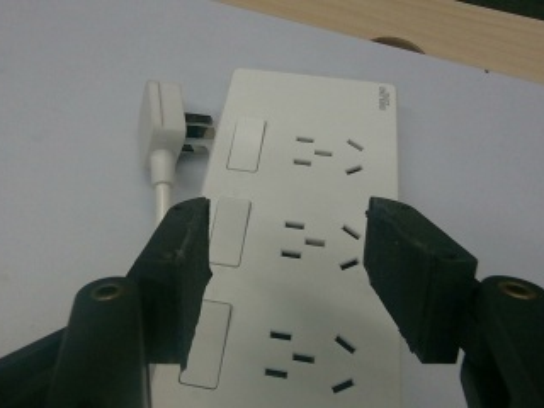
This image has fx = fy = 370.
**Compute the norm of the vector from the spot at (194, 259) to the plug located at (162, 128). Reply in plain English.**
10.4 cm or so.

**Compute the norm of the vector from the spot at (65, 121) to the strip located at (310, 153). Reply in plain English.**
14.5 cm or so.

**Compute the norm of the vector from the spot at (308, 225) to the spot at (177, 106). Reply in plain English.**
8.4 cm or so.

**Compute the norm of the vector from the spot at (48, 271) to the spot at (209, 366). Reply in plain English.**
9.6 cm or so.

